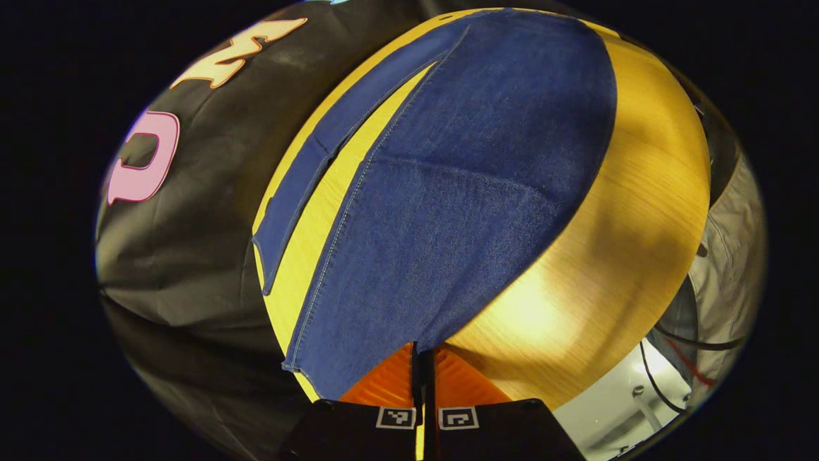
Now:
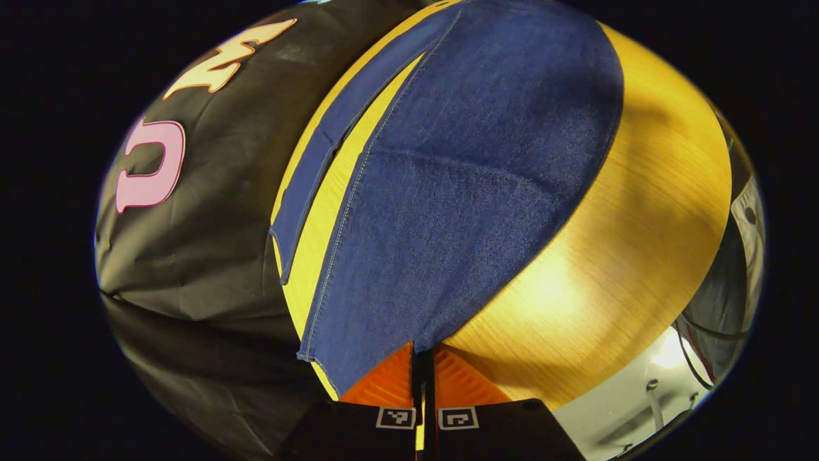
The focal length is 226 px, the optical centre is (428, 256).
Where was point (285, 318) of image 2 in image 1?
[266, 329]
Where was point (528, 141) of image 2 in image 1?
[533, 159]
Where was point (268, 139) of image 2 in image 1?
[258, 144]
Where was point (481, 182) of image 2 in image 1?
[487, 196]
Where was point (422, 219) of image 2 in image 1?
[426, 230]
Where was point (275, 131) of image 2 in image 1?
[266, 136]
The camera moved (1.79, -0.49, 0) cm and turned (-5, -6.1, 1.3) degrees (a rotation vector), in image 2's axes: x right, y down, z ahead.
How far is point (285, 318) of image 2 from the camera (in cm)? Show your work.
Match in image 1: (266, 329)
Lens distortion: too large to triangulate
Depth by eye ≈ 73.6 cm
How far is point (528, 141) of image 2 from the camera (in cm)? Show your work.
Match in image 1: (533, 159)
Lens distortion: too large to triangulate
Depth by eye ≈ 10.2 cm
